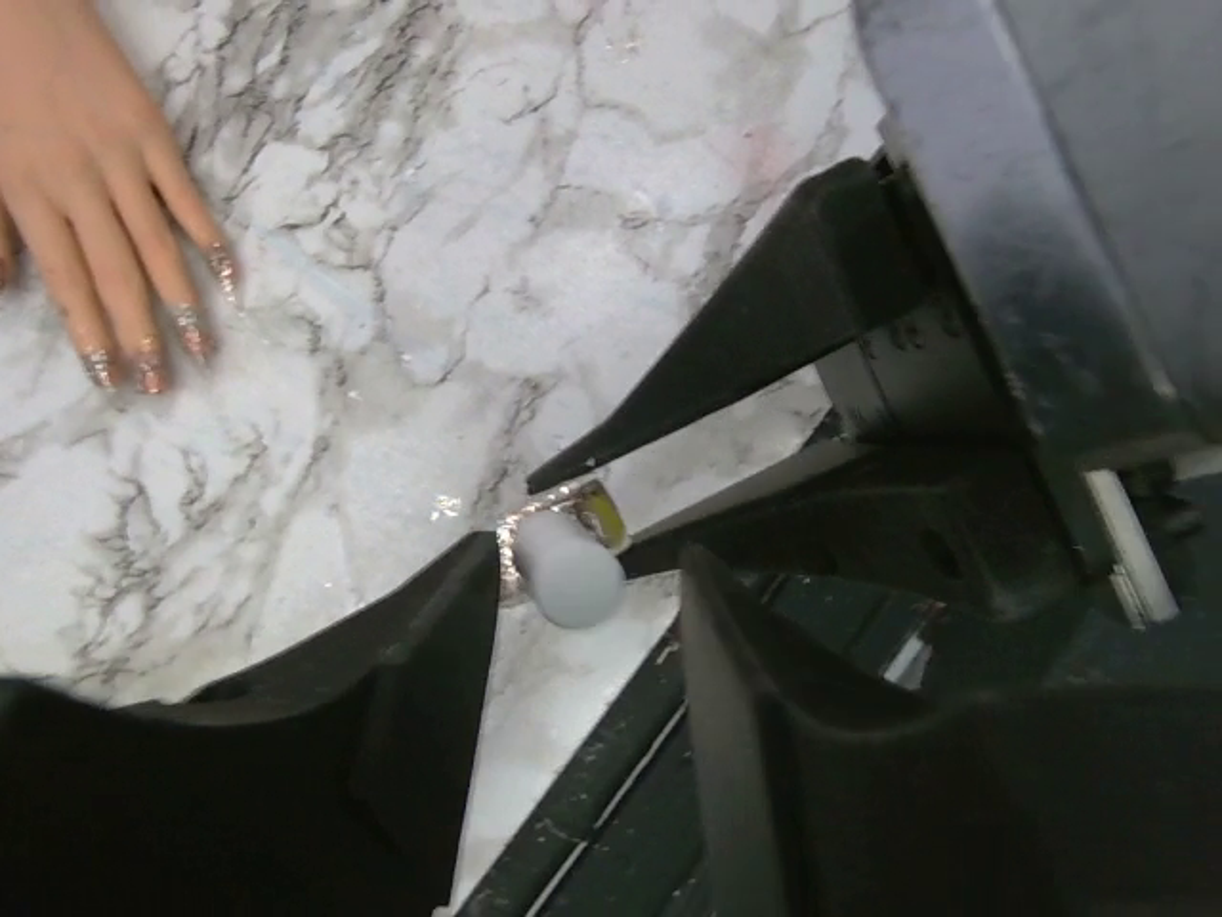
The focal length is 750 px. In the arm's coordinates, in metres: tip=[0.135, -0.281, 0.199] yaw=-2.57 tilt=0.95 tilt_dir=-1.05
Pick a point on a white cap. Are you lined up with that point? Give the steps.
White cap: at (575, 577)
Spot straight below the gripper: (574, 542)
Offset right in the picture ~ -0.001 m
Offset up in the picture ~ -0.003 m
Picture right, in the arm's axes = (cos(yaw), sin(yaw)) = (cos(-2.57), sin(-2.57)) = (-0.841, -0.541)
Picture up, in the arm's axes = (-sin(yaw), cos(yaw)) = (0.541, -0.841)
Move = offset right * picture right + offset up * picture up = -0.001 * (-0.841, -0.541) + (-0.003) * (0.541, -0.841) = (-0.001, 0.003) m
Goal = tip + move = (0.135, -0.281) + (-0.001, 0.003) = (0.134, -0.278) m
Length of the move = sqrt((-0.001)**2 + 0.003**2) = 0.003 m
Lined up (within 0.02 m)? 0.003 < 0.02, so yes
